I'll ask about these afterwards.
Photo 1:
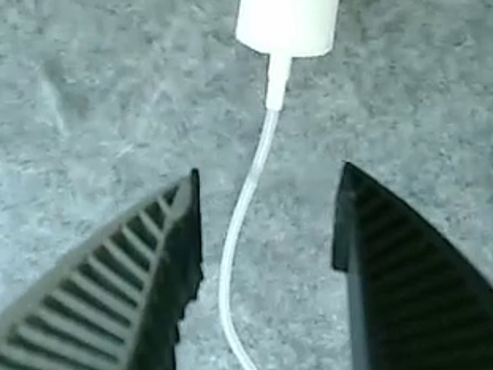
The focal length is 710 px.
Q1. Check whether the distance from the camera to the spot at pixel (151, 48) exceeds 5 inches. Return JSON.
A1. {"result": true}

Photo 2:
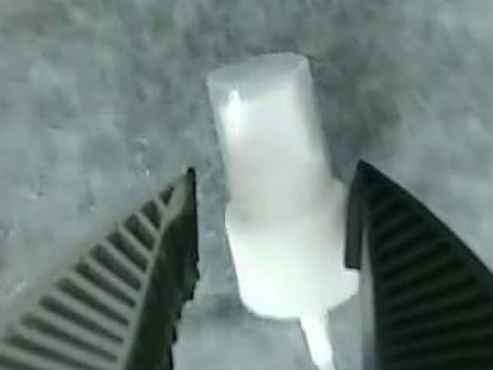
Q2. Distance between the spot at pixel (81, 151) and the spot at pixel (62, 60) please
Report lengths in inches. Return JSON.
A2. {"result_in": 0.7}

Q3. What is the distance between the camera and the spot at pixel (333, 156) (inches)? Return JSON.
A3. {"result_in": 5.7}

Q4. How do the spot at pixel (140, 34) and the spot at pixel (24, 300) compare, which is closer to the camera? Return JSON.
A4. {"result": "spot at pixel (24, 300)"}

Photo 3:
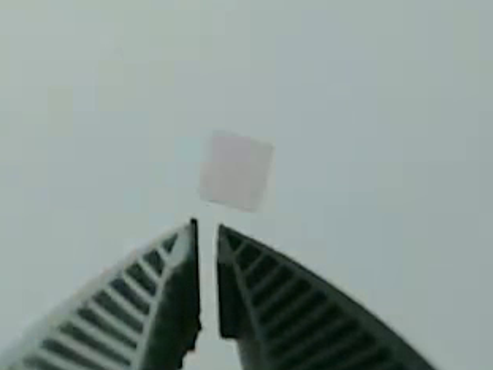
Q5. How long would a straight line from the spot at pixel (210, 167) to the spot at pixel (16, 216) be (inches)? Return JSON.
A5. {"result_in": 6.0}

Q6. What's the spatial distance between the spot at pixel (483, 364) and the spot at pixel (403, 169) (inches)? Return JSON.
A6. {"result_in": 8.2}

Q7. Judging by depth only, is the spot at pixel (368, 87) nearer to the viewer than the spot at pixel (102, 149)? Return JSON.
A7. {"result": false}

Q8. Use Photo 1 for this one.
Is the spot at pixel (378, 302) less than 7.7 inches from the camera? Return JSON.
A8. {"result": true}

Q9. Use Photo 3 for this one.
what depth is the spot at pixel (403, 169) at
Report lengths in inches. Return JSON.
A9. {"result_in": 25.9}

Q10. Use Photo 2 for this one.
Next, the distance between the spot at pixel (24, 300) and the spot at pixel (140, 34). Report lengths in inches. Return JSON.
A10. {"result_in": 2.3}

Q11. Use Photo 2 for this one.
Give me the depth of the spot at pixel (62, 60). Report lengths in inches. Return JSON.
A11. {"result_in": 5.5}

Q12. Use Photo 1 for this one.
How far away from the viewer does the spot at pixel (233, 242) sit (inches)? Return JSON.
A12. {"result_in": 8.3}

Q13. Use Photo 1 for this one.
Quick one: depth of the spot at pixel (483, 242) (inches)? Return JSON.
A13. {"result_in": 8.1}

